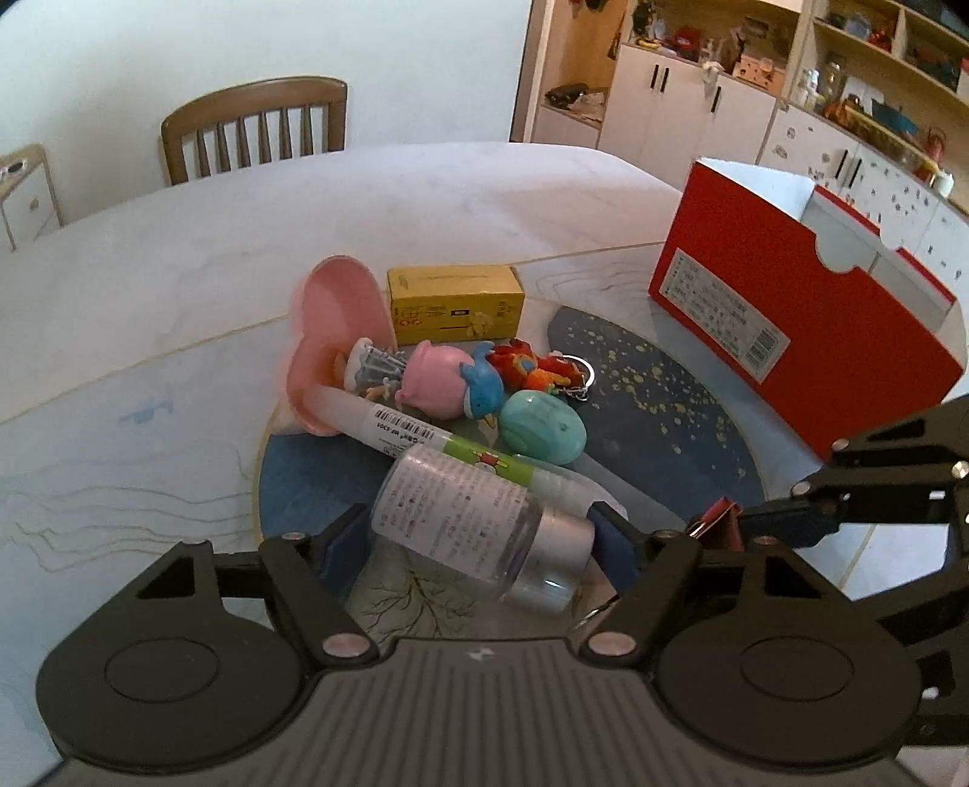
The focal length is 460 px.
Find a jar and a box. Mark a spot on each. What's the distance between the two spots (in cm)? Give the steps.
Jar: pixel (489, 539), depth ≈ 13.2 cm
Box: pixel (442, 301), depth ≈ 22.9 cm
Offset in the image plane ≈ 9.6 cm
Depth offset = 22.9 - 13.2 = 9.7 cm
Distance = sqrt(offset in the image plane^2 + depth offset^2) = sqrt(9.6^2 + 9.7^2) = 13.6 cm
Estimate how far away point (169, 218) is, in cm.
32.8
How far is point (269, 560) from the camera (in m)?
0.087
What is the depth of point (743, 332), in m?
0.256
